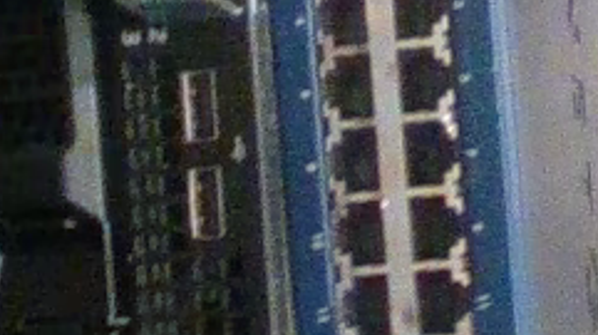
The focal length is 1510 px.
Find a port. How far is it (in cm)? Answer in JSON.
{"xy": [204, 182], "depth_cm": 28.6}
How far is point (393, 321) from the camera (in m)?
0.288
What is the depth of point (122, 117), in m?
0.287
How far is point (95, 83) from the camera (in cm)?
28.7
